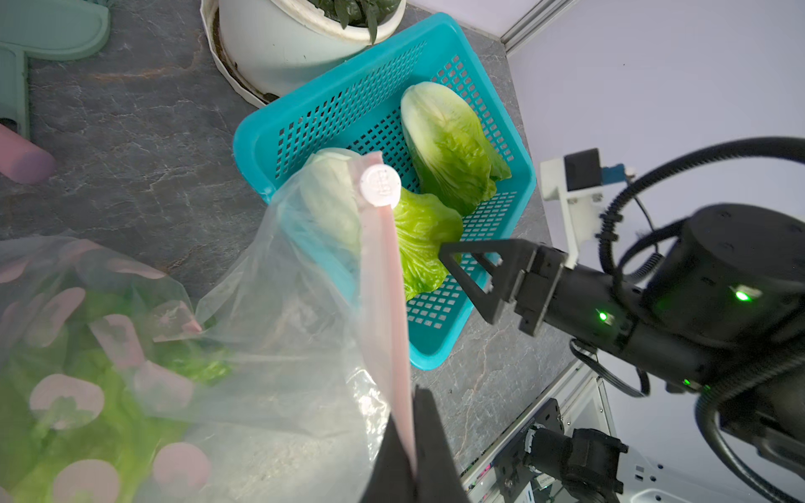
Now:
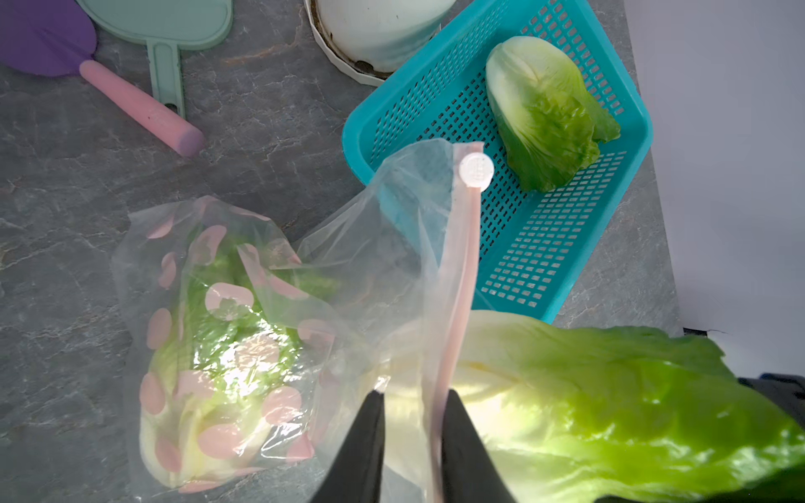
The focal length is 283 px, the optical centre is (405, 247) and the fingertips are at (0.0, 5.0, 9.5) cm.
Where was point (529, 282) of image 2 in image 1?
[436, 305]
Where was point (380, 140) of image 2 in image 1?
[286, 155]
